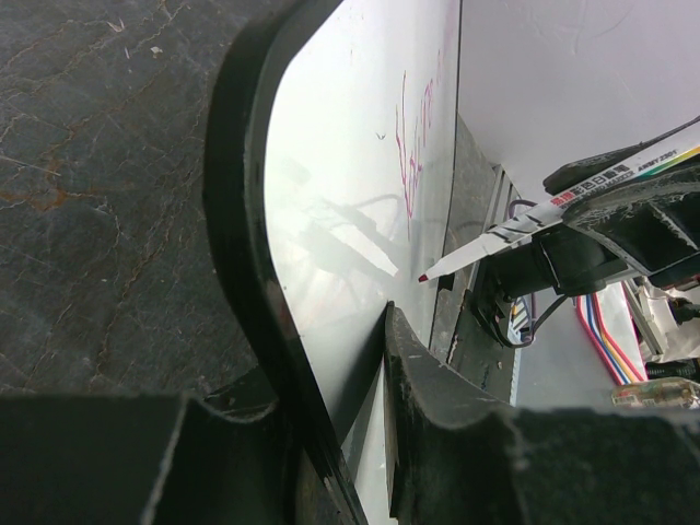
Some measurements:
(1) The marker located at <514, 230> — depth?
Solution: 0.182 m
(2) Please report the distance between the lens and the point at <97, 120>.
Solution: 0.236 m
(3) Looking at this photo, would you say the point at <526, 403> is nearer to the camera than the point at <225, 222>?
Solution: no
(4) camera distance: the point at <401, 255> less than the point at <53, 202>?
Solution: yes
(5) The point at <330, 111> is how far from the camera?
Solution: 0.088 m
